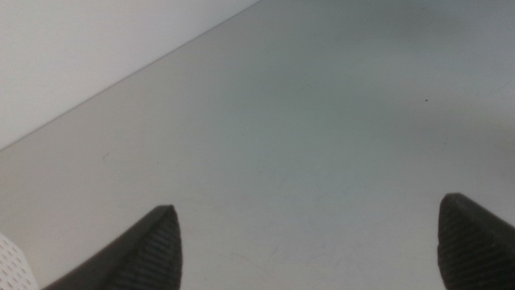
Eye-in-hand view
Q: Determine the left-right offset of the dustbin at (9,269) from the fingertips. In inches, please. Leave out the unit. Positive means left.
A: 11.6
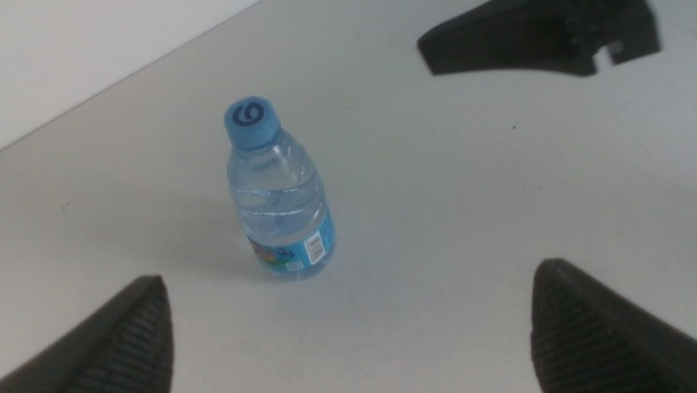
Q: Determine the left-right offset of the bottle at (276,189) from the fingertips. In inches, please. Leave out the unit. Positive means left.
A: 1.7
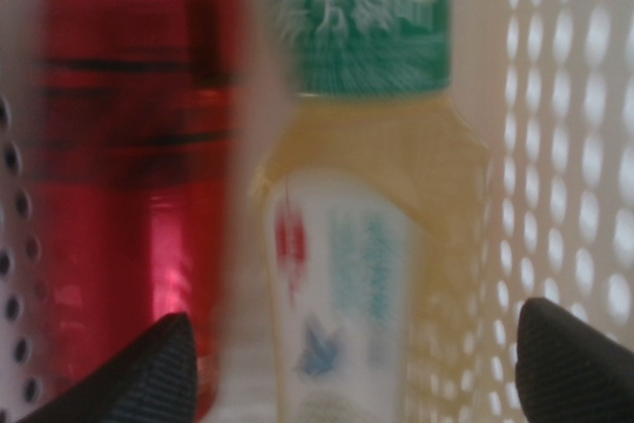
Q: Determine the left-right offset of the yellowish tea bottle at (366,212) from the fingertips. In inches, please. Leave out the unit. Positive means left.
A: -0.2
